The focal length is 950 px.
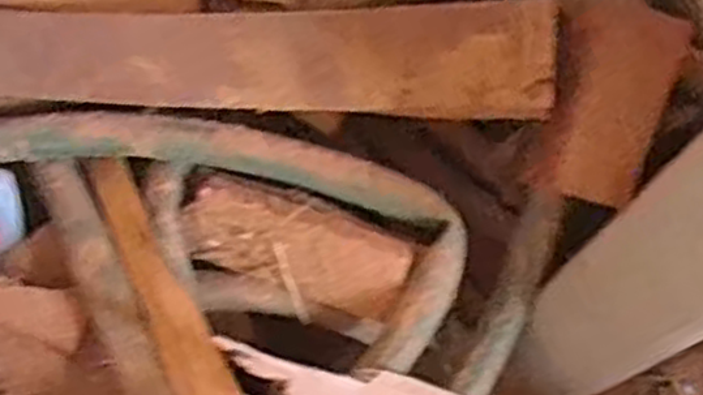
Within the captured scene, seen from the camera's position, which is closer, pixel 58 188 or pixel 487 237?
pixel 58 188

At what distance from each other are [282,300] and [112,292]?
0.07 meters

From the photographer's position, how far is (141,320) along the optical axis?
15.15 inches

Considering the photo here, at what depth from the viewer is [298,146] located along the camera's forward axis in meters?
0.40

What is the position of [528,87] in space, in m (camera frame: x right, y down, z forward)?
(0.068, -0.042, 0.375)

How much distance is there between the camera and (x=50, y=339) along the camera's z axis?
0.39 metres

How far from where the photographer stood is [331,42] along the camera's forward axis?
37.7 cm

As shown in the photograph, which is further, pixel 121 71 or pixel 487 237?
pixel 487 237

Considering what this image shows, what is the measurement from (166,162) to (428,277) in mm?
125

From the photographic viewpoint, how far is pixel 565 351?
412 millimetres

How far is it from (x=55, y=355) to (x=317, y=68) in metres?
0.16

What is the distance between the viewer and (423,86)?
380mm

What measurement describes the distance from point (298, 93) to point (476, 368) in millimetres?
140

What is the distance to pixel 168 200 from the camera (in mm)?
403

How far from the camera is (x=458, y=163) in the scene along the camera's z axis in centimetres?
49.5

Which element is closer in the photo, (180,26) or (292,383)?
(292,383)

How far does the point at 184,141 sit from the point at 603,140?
0.562 feet

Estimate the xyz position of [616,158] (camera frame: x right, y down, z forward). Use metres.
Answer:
(0.103, -0.015, 0.378)

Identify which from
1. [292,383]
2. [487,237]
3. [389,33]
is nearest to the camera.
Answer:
[292,383]

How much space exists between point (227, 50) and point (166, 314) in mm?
109

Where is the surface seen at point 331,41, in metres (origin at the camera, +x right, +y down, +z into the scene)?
(-0.008, -0.061, 0.377)

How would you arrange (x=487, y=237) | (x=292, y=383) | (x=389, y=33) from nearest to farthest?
(x=292, y=383), (x=389, y=33), (x=487, y=237)

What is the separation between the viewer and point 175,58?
1.262 ft
